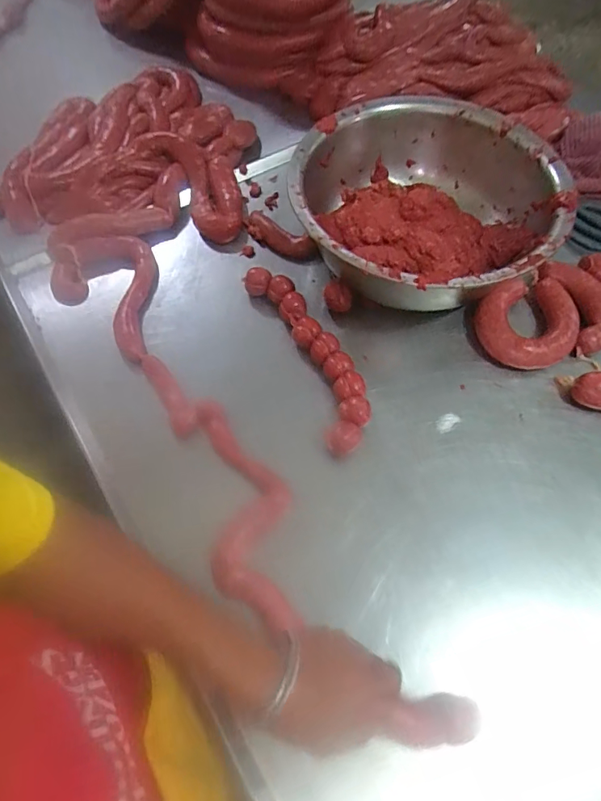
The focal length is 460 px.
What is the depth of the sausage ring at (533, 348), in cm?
58.4
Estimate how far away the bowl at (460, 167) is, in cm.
61.5
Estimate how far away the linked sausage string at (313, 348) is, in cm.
57.9
